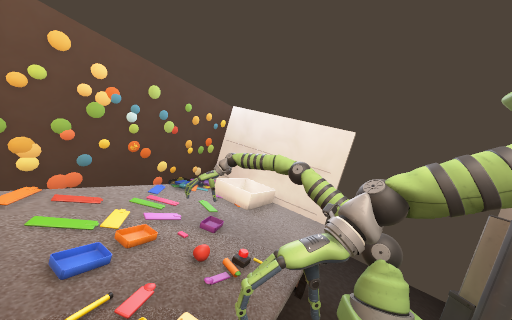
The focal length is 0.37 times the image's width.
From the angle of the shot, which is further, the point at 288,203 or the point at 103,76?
the point at 288,203

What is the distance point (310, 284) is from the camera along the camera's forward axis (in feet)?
1.128

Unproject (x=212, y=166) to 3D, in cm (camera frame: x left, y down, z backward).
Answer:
(58.8, 8.8, -276.3)

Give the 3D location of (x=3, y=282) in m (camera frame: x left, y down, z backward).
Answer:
(0.683, 0.331, -0.553)

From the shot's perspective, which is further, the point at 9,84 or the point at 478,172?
the point at 9,84

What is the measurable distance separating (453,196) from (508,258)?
16.40 inches

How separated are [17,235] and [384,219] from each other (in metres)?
1.138

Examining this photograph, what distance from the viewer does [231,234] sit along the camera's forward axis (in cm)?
122.1

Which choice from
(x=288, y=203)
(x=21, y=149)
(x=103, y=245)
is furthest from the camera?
(x=288, y=203)

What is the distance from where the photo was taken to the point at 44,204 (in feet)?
3.137

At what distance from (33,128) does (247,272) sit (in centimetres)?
148.6

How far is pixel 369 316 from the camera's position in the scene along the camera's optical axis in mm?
583

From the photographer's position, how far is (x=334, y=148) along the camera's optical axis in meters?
2.070

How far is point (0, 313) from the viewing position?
0.481 m

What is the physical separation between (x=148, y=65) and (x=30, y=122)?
850mm

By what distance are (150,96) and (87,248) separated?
136.4 centimetres

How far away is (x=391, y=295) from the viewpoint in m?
0.584

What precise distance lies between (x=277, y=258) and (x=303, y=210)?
1947 millimetres

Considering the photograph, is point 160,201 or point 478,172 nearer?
point 478,172

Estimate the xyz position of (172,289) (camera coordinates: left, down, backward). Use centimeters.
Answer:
(28.5, 44.2, -69.8)

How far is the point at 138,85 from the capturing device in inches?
64.85

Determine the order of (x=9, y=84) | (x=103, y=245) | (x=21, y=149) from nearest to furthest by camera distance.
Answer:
(x=103, y=245) < (x=9, y=84) < (x=21, y=149)

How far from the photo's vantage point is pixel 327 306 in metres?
1.997
